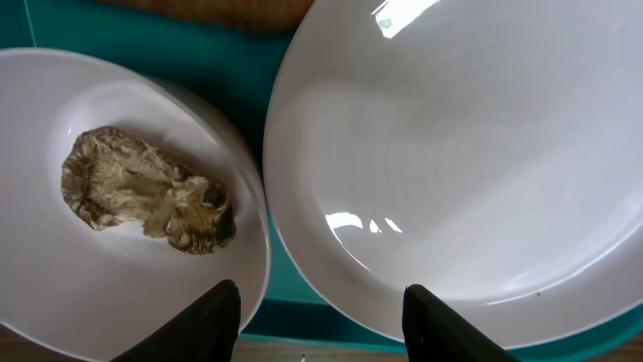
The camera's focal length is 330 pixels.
Find the left/right offset of the food scrap @ (146, 196) relative to the tips of the gripper.
A: right by 71 millimetres B: left by 71 millimetres
B
The big plate @ (452, 160) — how much sideways and how much up or down to line up?
A: left by 58 millimetres, up by 18 millimetres B: right by 58 millimetres, up by 18 millimetres
B
What is the separation between the fingertips and the small dish @ (60, 272)?
A: 43 millimetres B: 131 millimetres C: 62 millimetres D: 90 millimetres
B
by how far is the food scrap @ (146, 196) above or below the gripper axis in the wrist cam image
[mm] No need to be exact.
Up by 8 millimetres.
